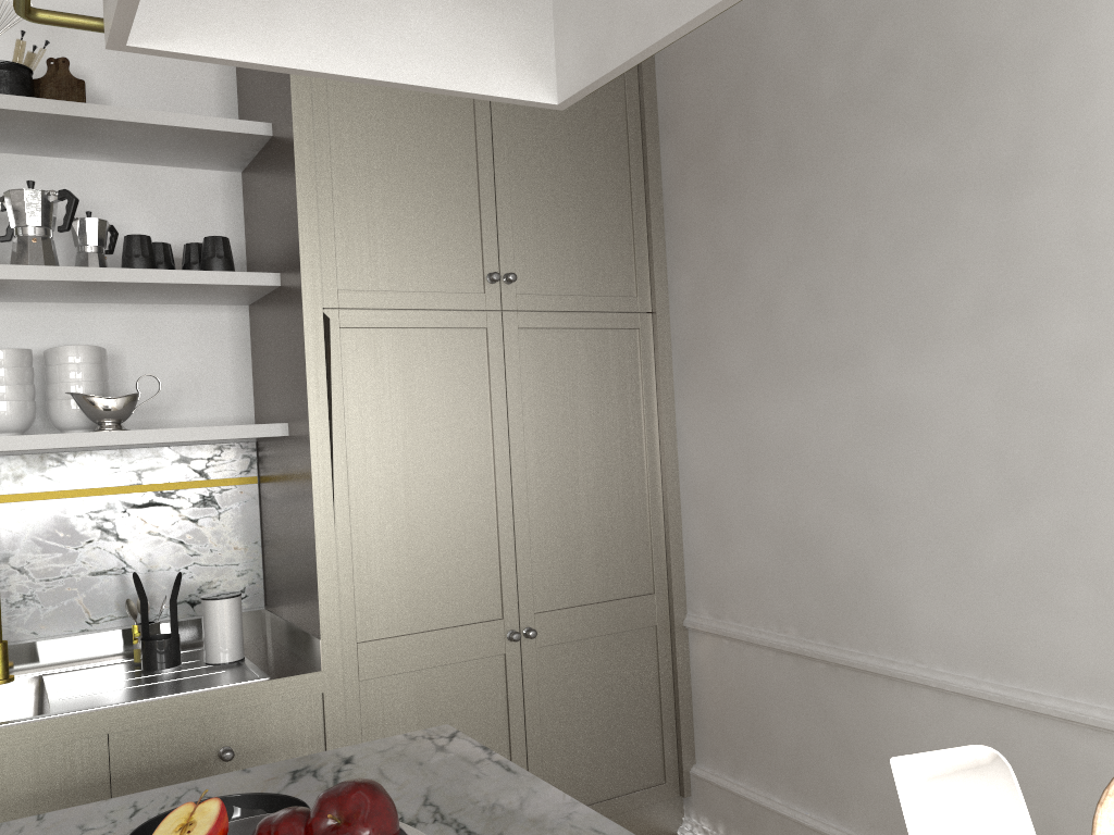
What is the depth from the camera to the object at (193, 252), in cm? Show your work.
Edges: (122, 251), (232, 253)
Physical span parallel to the image plane ≈ 27.5 cm
Span in the image = √((232 - 122)² + (253 - 251)²) = 110 px
Focal length ≈ 960 px
Distance from the camera = focal length · physical span / span in the image = 960 · 27.5 / 110 = 240.0 cm
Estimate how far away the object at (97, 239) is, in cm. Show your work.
Edges: (88, 211), (88, 265)
Physical span parallel to the image plane ≈ 13.3 cm
Span in the image = 265 - 211 = 54 px
Distance from the camera = focal length · physical span / span in the image = 960 · 13.3 / 54 = 236.4 cm
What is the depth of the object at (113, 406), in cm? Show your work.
Edges: (75, 402), (160, 383)
Physical span parallel to the image plane ≈ 20.6 cm
Span in the image = √((160 - 75)² + (402 - 383)²) = 87 px
Distance from the camera = focal length · physical span / span in the image = 960 · 20.6 / 87 = 227.3 cm
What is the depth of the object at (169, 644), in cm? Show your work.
Edges: (136, 622), (241, 622)
Physical span parallel to the image plane ≈ 25.7 cm
Span in the image = 241 - 136 = 105 px
Distance from the camera = focal length · physical span / span in the image = 960 · 25.7 / 105 = 235.0 cm
